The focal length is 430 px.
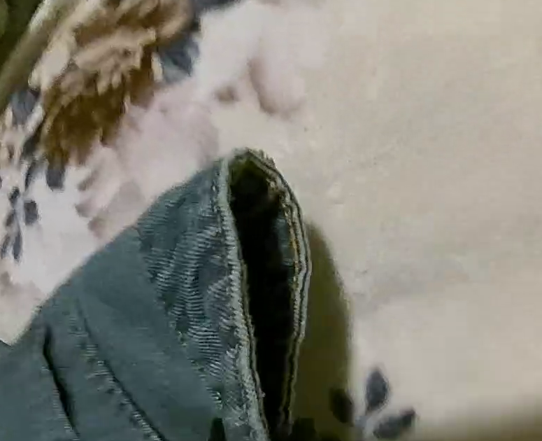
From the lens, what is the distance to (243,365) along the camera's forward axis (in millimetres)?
93

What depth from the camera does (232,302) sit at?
3.79 inches

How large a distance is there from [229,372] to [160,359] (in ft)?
0.100

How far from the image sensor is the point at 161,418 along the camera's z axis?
0.114 meters

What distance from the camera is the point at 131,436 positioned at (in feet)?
0.394

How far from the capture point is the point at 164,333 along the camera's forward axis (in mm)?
114

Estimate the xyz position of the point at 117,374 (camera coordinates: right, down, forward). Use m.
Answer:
(-0.050, 0.048, 0.126)

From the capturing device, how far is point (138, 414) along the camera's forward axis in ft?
0.393

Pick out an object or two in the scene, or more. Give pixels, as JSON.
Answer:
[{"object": "pants", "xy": [140, 321]}]

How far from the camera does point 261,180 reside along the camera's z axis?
10.7 centimetres

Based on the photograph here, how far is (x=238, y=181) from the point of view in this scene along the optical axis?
0.108 metres

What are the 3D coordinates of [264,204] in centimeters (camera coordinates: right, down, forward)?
(-0.2, -0.4, 10.7)
